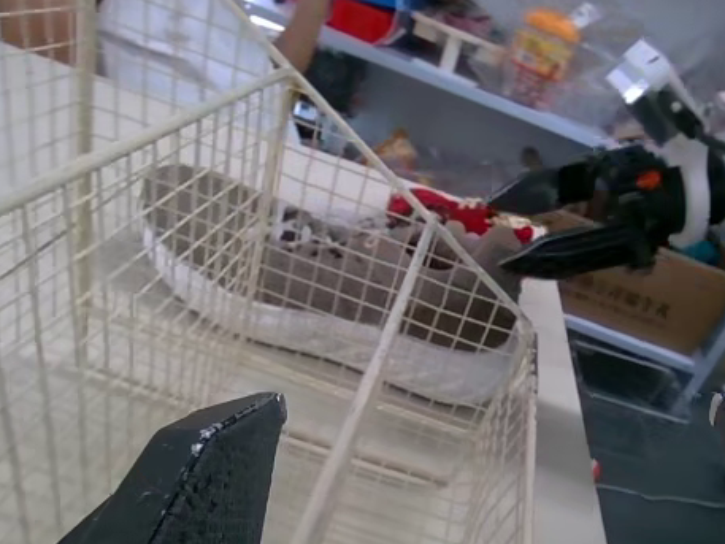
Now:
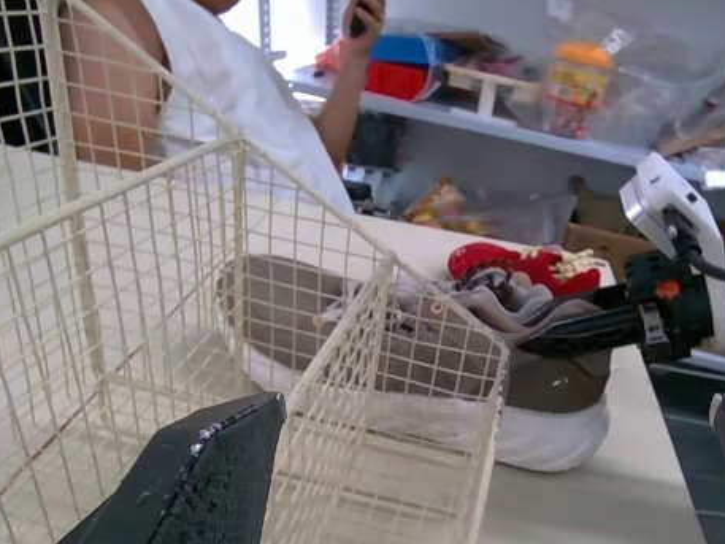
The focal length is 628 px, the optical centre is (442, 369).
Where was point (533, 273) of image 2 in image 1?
[468, 222]
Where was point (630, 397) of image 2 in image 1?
[548, 356]
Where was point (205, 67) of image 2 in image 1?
out of view
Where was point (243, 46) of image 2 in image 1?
out of view
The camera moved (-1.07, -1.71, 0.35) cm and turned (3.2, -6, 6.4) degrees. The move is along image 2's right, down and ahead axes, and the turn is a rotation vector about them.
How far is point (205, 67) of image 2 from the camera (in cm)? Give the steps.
Same point in image 1: out of view, so can't triangulate
Depth ≈ 91.6 cm
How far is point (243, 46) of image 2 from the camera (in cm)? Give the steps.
Same point in image 1: out of view, so can't triangulate
Depth ≈ 99.6 cm
